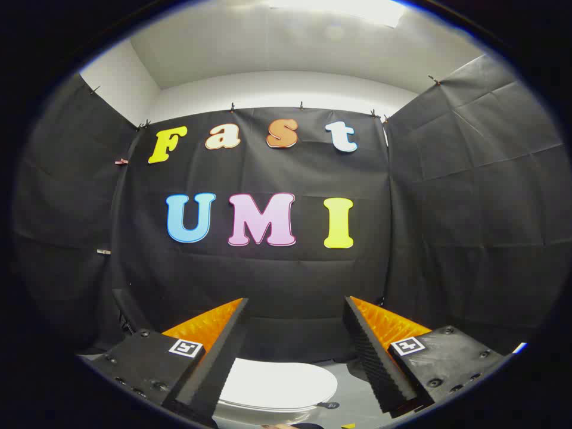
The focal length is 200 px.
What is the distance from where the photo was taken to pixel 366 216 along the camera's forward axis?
1013mm

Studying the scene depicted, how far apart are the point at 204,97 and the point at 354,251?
1.796m

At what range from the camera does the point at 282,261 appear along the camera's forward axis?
3.117 feet

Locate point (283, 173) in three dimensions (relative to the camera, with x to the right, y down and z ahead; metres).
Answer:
(-0.017, -0.266, 1.070)

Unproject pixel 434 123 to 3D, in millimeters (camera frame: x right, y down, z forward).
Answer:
(752, -561, 685)

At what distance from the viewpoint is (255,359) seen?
800mm

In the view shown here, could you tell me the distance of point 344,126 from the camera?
3.742ft

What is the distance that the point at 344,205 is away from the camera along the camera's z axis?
40.43 inches

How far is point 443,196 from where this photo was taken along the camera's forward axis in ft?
2.211

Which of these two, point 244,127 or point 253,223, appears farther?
point 244,127

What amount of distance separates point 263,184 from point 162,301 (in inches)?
39.29

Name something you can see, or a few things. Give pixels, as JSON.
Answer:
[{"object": "small dark fitting", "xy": [330, 404]}, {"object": "white toilet lid", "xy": [276, 383]}, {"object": "pale grey floor", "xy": [350, 391]}]

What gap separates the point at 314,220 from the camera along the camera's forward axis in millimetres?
1007

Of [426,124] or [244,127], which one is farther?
[244,127]

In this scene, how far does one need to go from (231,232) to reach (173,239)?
363mm

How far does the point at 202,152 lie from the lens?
43.52 inches

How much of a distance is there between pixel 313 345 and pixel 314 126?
1.519 m

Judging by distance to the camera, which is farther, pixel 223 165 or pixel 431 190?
pixel 223 165
